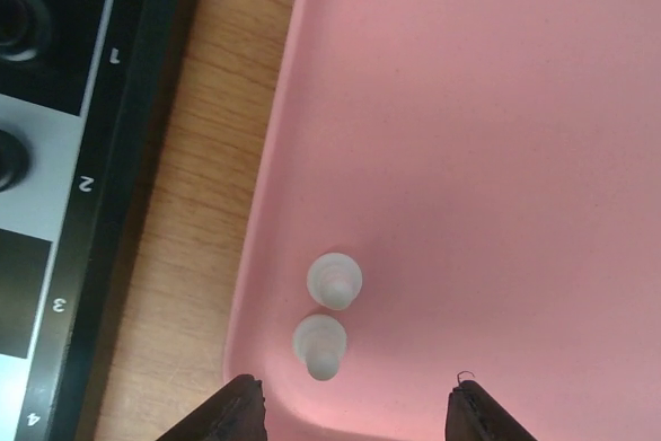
Comparing distances from the fingertips to the pink tray located at column 499, row 141 and to the white pawn located at column 334, row 275, the shorter one belongs to the white pawn.
